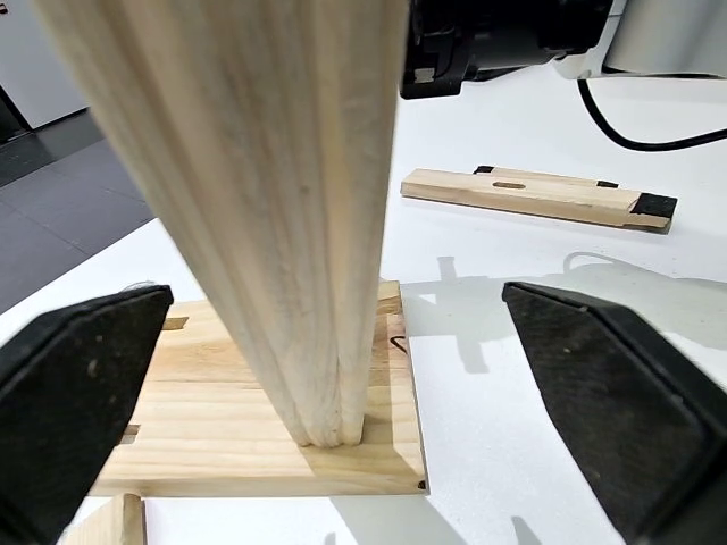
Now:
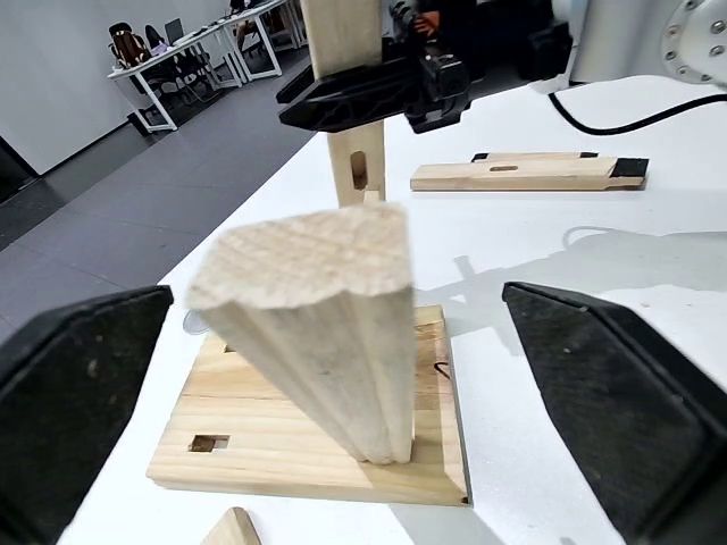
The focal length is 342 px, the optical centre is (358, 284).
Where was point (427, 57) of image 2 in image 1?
out of view
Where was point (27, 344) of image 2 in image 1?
on the gripper
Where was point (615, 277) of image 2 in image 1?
hidden
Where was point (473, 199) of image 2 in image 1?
[469, 214]
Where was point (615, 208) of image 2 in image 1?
[632, 249]
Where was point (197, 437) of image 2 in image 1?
hidden
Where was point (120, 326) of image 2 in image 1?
on the gripper
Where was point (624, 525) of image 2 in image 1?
on the gripper
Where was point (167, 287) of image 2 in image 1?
on the gripper
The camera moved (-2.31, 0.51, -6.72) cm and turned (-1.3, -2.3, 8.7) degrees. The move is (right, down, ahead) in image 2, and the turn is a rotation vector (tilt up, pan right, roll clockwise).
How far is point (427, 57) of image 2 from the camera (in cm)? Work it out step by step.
Match in image 1: out of view, so can't triangulate
Depth: about 16.8 cm
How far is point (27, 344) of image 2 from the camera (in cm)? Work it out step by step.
Match in image 1: it moves with the camera, so can't triangulate
Depth: about 5.8 cm
